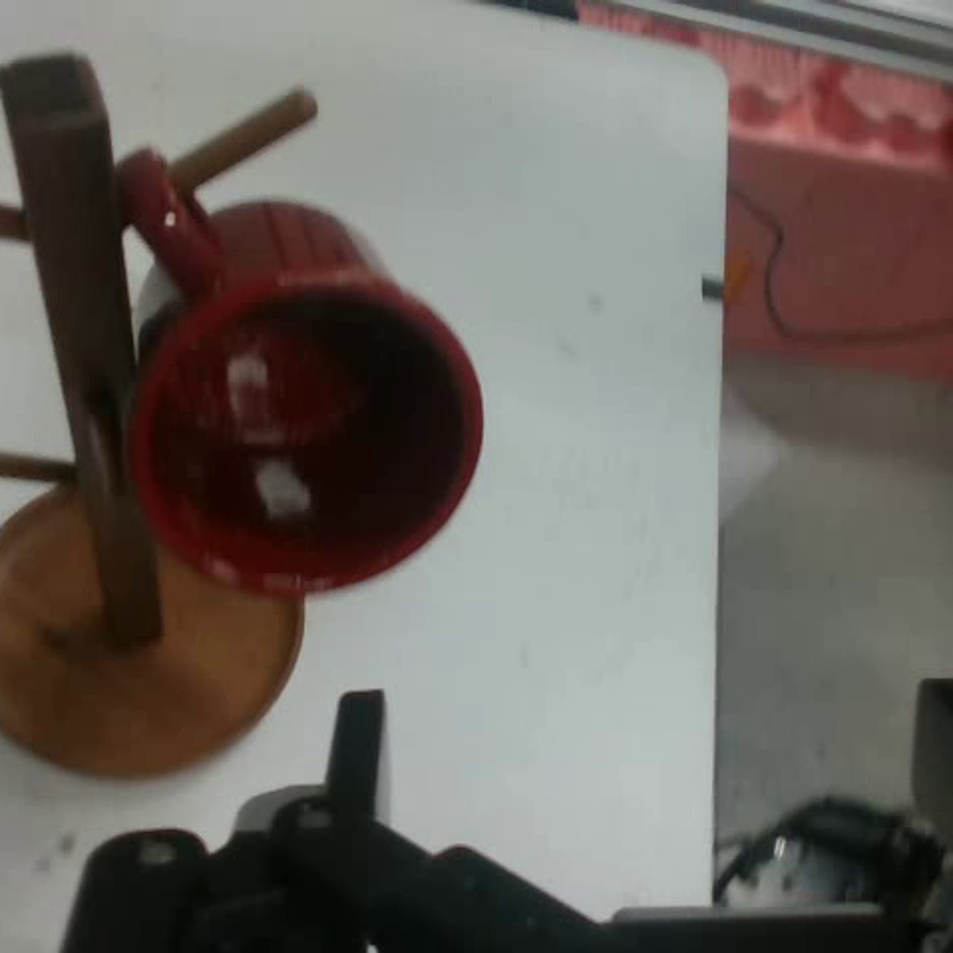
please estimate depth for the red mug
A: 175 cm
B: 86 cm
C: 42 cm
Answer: C: 42 cm
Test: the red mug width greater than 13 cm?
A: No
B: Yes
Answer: A: No
